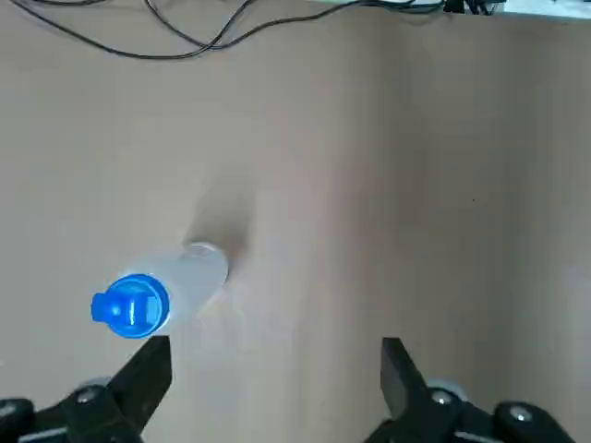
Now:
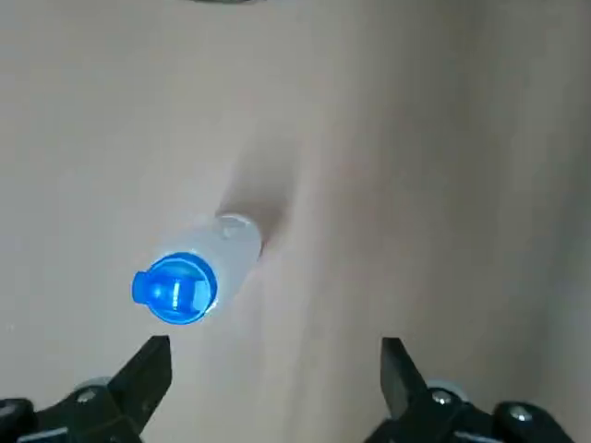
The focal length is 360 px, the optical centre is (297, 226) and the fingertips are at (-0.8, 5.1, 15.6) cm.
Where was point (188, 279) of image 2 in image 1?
[140, 297]
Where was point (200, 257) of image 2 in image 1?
[153, 277]
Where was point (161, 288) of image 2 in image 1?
[118, 306]
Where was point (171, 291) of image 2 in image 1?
[127, 308]
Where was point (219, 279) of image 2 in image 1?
[172, 295]
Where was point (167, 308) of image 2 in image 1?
[125, 324]
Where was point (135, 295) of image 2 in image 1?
[94, 315]
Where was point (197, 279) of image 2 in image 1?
[148, 296]
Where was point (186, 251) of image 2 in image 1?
[142, 273]
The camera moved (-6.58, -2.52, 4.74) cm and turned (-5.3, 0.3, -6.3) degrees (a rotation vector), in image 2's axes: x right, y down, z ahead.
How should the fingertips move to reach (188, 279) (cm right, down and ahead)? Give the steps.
In image 1: (140, 297)
Lens distortion: small
With the camera's turn undone = (140, 297) rotated by (5.3, -0.3, 6.3) degrees = (135, 246)
Parallax in x = 135 - 188 = -53 px
Pixels from centre = 135 - 297 = -162 px
Depth = (focal length · move right - pixels from centre · move ahead) / parallax = (360 · (-6.58) - (-162) · 4.74) / (-53) = (-2368.8 - (-767.88)) / (-53) = -1600.92 / (-53) = 30.2 cm
Right of the camera = (x - centre x) · depth / focal length = (188 - 297) · 30.2 / 360 = -9.1 cm
Down from the camera = (y - centre y) · depth / focal length = (279 - 226) · 30.2 / 360 = 4.4 cm
Offset = (right, down, depth) - fingertips = (-9.1, 4.4, 30.2) - (-0.8, 5.1, 15.6) = (-8.3, -0.7, 14.6) cm
Between the fingers? no
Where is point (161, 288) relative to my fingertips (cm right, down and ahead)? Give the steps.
In image 1: (118, 306)
Lens distortion: small
With the camera's turn undone = (118, 306) rotated by (5.3, -0.3, 6.3) degrees = (112, 252)
Parallax in x = 112 - 161 = -49 px
Pixels from centre = 112 - 297 = -185 px
Depth = (focal length · move right - pixels from centre · move ahead) / parallax = (360 · (-6.58) - (-185) · 4.74) / (-49) = (-2368.8 - (-876.9)) / (-49) = -1491.9 / (-49) = 30.4 cm
Right of the camera = (x - centre x) · depth / focal length = (161 - 297) · 30.4 / 360 = -11.5 cm
Down from the camera = (y - centre y) · depth / focal length = (288 - 226) · 30.4 / 360 = 5.2 cm
Offset = (right, down, depth) - fingertips = (-11.5, 5.2, 30.4) - (-0.8, 5.1, 15.6) = (-10.7, 0.1, 14.8) cm
Between the fingers? no
